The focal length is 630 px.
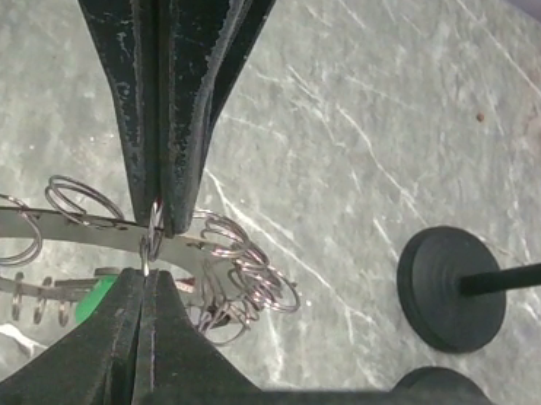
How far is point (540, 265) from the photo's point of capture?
0.50 meters

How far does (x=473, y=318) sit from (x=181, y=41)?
1.650 ft

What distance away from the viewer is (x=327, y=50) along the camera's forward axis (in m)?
0.58

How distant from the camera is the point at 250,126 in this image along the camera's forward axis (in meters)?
0.52

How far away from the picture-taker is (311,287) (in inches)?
20.11

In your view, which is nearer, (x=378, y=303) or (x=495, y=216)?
(x=378, y=303)

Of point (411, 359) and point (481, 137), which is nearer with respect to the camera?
point (411, 359)

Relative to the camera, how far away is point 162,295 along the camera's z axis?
0.402 ft

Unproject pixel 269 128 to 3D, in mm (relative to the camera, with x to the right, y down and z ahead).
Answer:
(-3, -61, 529)

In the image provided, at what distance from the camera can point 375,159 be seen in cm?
57.9

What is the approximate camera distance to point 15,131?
0.42 m

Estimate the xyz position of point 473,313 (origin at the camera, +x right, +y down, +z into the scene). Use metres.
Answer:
(0.168, 0.095, 0.568)

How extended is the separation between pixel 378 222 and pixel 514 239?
0.16m

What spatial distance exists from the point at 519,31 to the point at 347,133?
28.3cm

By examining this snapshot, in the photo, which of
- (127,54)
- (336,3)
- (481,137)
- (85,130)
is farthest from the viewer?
(481,137)

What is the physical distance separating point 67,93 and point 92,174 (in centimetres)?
6.2

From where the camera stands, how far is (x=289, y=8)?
1.881ft

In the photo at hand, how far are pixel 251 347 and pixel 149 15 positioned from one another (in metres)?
0.38

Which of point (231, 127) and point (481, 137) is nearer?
point (231, 127)

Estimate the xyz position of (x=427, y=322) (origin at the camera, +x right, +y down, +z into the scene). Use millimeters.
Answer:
(126, 99, 544)

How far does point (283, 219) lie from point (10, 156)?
21.7 cm

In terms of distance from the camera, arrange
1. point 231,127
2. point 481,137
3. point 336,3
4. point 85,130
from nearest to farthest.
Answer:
1. point 85,130
2. point 231,127
3. point 336,3
4. point 481,137

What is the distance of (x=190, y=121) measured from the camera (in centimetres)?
13.0
